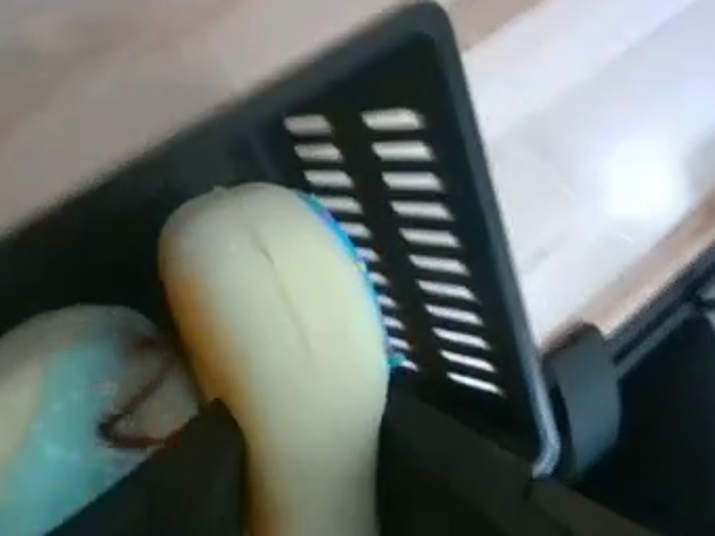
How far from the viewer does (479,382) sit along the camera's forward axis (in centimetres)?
18.4

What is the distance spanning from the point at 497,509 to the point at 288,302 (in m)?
0.04

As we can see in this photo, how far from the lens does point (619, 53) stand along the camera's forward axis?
27.1 centimetres

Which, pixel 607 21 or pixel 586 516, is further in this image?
pixel 607 21

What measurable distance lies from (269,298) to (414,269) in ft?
0.30

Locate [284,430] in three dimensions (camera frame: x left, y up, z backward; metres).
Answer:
(0.009, -0.021, -0.085)

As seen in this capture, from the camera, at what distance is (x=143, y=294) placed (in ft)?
0.53

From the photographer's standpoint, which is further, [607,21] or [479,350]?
[607,21]

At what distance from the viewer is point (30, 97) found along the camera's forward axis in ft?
0.47

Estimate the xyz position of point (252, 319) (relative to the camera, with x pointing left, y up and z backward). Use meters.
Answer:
(0.014, -0.007, -0.086)

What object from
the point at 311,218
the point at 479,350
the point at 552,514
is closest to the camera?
the point at 552,514

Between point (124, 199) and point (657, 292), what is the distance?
0.28 m

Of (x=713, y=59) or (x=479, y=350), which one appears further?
(x=713, y=59)

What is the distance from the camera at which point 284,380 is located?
3.35 inches

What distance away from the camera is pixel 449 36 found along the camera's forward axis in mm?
141

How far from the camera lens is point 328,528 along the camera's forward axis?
0.09 meters

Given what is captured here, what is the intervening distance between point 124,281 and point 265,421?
8.7cm

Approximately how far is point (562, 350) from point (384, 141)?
0.522 feet

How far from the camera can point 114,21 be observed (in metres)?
0.15

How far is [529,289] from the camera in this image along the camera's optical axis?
0.27 metres

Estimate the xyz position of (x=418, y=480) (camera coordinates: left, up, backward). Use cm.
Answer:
(-0.7, -2.6, -8.2)

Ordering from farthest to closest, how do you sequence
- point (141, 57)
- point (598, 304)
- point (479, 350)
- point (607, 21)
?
point (598, 304)
point (607, 21)
point (479, 350)
point (141, 57)

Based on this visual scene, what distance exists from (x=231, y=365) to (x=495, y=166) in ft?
0.57
